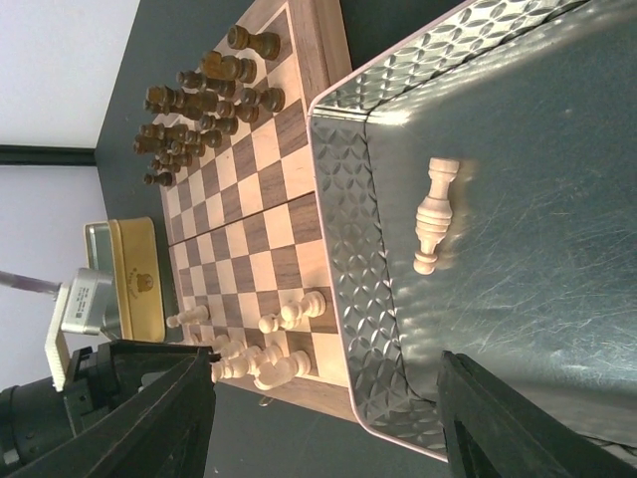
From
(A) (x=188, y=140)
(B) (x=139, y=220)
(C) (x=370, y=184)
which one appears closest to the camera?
(C) (x=370, y=184)

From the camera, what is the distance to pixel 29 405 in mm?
243

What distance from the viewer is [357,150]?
0.225 m

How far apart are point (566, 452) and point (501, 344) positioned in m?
0.142

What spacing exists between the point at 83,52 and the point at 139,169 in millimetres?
217

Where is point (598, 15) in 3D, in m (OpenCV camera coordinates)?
(0.104, -0.082, 0.141)

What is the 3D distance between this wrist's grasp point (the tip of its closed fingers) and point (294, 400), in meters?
0.206

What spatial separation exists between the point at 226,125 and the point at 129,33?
1.403ft

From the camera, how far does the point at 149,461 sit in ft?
0.206

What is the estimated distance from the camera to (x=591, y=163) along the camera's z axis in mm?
148

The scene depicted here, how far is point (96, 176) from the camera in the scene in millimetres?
835

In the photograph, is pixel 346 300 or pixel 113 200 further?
pixel 113 200

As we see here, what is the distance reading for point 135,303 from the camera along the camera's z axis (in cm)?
53.0

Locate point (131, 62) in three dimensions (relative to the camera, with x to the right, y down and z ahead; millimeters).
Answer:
(-263, -256, 556)

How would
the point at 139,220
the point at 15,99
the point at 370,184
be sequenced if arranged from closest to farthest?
the point at 370,184
the point at 139,220
the point at 15,99

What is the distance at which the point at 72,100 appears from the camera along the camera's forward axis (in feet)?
2.254

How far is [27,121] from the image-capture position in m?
0.702

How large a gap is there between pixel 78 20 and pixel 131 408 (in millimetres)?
666

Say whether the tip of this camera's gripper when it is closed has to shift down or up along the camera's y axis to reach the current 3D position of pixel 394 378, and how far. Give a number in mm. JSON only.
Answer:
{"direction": "down", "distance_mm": 46}

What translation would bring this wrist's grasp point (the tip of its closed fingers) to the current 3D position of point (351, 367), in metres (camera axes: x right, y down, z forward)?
(0.016, 0.033, 0.105)

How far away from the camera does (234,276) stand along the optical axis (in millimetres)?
330

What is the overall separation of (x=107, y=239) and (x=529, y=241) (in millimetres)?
674

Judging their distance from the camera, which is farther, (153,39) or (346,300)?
(153,39)

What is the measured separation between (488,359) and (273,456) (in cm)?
25.8

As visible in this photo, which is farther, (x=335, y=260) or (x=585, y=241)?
(x=335, y=260)

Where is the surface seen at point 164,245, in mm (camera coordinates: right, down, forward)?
(-201, 7, 521)

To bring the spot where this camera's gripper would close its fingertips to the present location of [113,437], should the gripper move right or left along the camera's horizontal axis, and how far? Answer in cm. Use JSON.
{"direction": "left", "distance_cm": 3.2}
